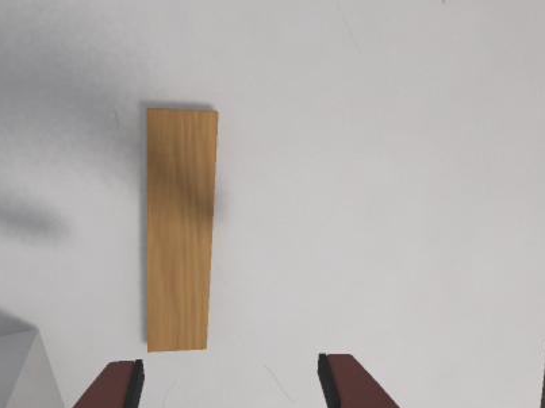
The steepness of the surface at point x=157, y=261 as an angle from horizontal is 0 deg.
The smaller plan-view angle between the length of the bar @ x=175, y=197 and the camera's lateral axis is 85 deg.
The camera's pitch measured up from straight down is 23 deg.
